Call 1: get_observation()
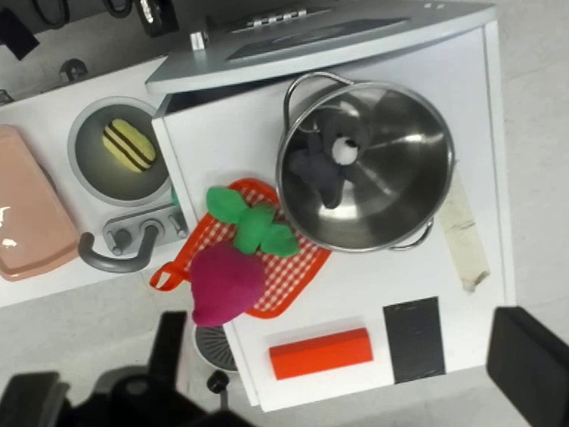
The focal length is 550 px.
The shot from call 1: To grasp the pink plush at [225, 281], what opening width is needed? 6 centimeters.
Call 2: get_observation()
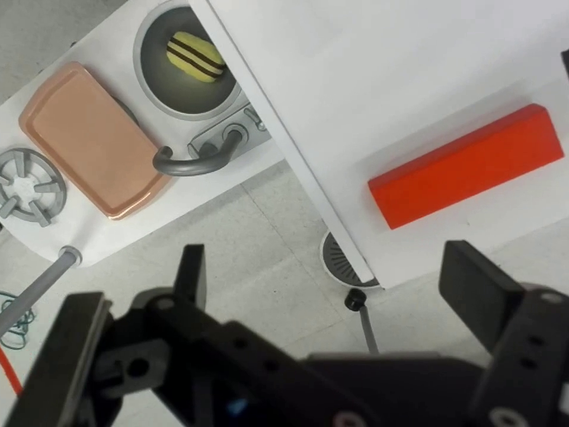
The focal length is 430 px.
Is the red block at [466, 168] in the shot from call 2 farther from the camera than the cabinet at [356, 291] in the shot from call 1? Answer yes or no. No.
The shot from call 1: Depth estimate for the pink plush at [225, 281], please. 42 centimeters.
